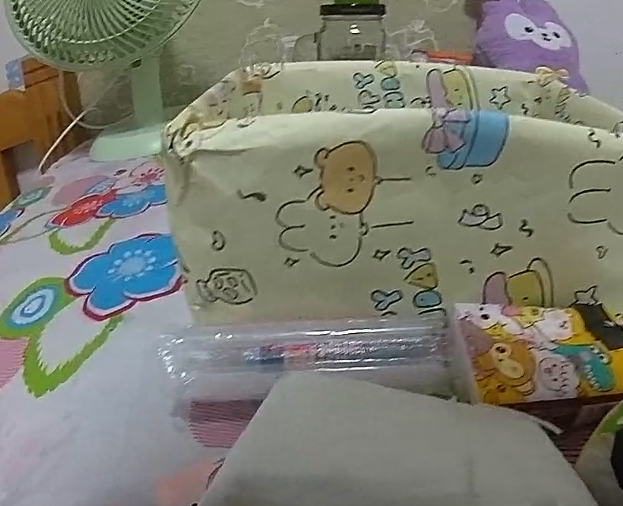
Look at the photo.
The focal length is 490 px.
(1) Given point <558, 31> and point <69, 428>, return the one closer to the camera.
Solution: point <69, 428>
(2) Given point <190, 1> and point <260, 391>, return the one closer to the camera.
Solution: point <260, 391>
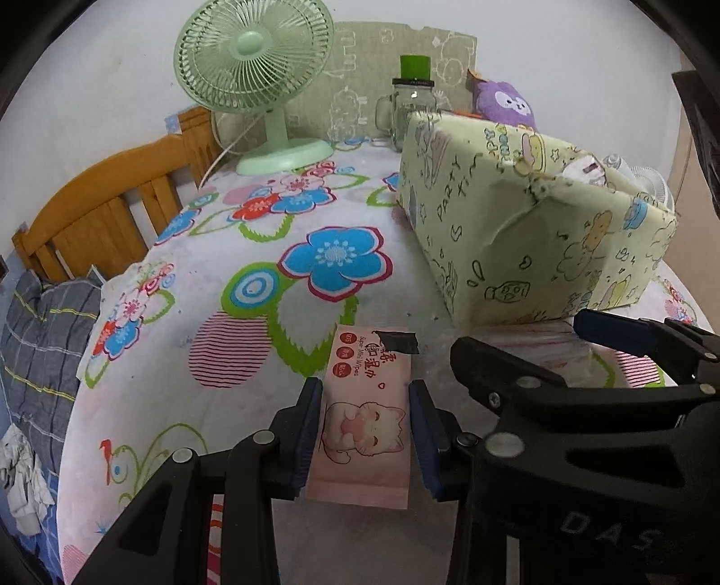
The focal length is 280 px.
(3) Given point <459, 327> and point <284, 200>, return the one closer to the camera.
Solution: point <459, 327>
(4) Given point <331, 472> and point <234, 371>, return the one closer to the camera.
Solution: point <331, 472>
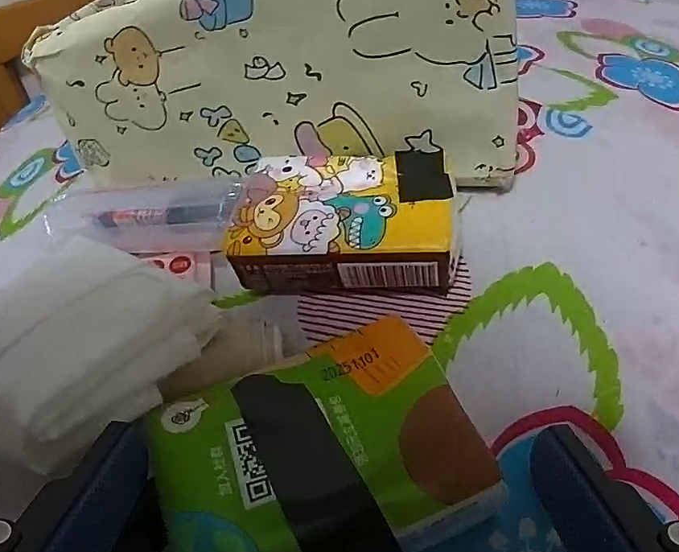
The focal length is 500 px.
(5) Given point <221, 349> and point <286, 216>, return the one closer to the camera.
Solution: point <221, 349>
(6) Given point <678, 309> and point <589, 167>, return the one closer to the camera.
Solution: point <678, 309>
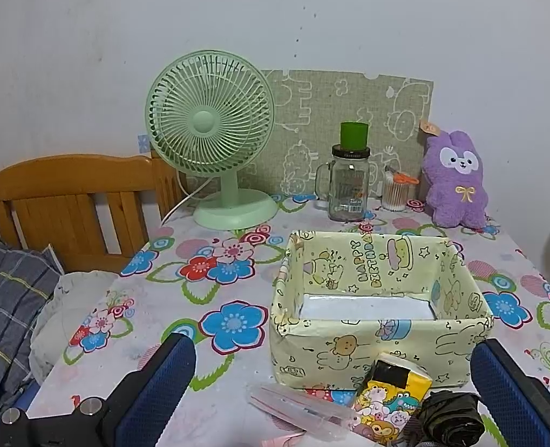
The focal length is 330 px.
(7) Given point <421, 211> and point <155, 313>, return the one closer to the camera.
Solution: point <155, 313>
(8) Given point <167, 34> and point <238, 326>, return the one closer to the camera.
Solution: point <238, 326>
